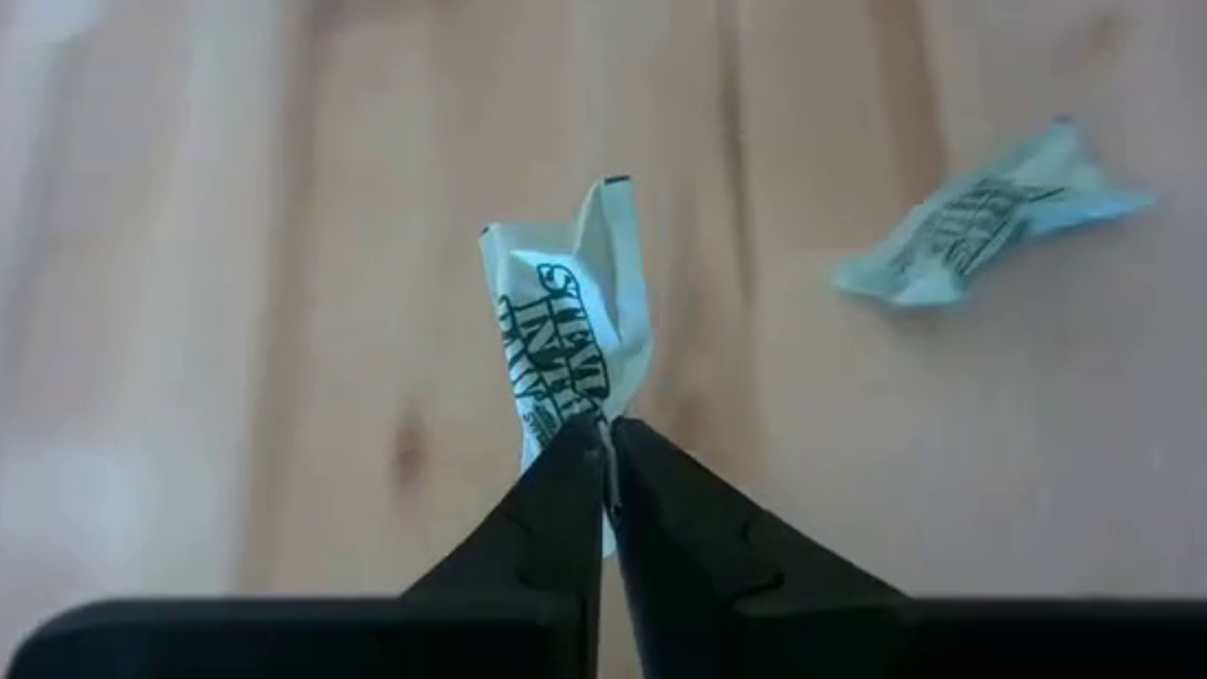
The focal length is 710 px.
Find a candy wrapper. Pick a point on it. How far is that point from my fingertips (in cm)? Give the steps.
Where the fingertips would meet: pixel (609, 450), depth ≈ 11.0 cm
Candy wrapper: pixel (1043, 194), depth ≈ 14.0 cm
Ahead = object depth - fingertip depth = 14.0 - 11.0 = 3.0 cm
Right of the fingertips ≈ 8.9 cm
Down from the fingertips ≈ -4.5 cm
Total distance = √(ahead² + right² + down²) = √(3.0² + 8.9² + (-4.5)²) = 10.4 cm
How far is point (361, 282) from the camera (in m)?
0.19
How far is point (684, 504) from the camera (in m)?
0.08
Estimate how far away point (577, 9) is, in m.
0.20
